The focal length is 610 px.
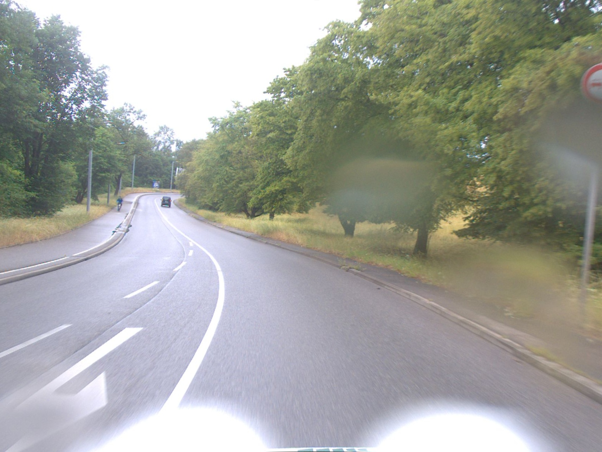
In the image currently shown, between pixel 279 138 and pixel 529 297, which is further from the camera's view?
pixel 279 138

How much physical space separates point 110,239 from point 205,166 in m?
37.3

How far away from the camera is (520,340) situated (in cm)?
752

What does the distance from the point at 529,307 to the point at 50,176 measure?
1685 inches

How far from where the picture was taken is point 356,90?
23486 mm

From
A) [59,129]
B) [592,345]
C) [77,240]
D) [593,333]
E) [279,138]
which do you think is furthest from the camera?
[59,129]

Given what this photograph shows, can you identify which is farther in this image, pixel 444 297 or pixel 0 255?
pixel 0 255

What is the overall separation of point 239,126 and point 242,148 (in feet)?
8.87

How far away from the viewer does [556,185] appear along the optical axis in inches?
470

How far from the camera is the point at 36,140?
43.3 metres

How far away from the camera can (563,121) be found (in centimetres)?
1245

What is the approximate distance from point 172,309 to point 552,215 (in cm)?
792

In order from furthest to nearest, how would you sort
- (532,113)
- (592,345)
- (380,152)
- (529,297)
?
1. (380,152)
2. (532,113)
3. (529,297)
4. (592,345)

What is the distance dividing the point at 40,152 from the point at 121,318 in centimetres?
4129

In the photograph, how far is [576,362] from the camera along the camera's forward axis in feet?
20.9

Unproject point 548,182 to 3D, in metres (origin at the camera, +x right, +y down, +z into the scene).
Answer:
(4.80, -0.80, 11.68)

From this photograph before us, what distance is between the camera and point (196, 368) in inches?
254

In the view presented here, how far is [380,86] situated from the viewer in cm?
2244

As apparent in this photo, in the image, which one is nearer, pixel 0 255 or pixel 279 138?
pixel 0 255

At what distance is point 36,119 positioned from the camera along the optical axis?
139 ft

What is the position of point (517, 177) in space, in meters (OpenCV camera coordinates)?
(4.56, -0.98, 12.70)

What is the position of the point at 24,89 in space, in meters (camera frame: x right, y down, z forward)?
(-15.78, -7.40, 34.97)

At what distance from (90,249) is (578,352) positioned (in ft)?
70.6
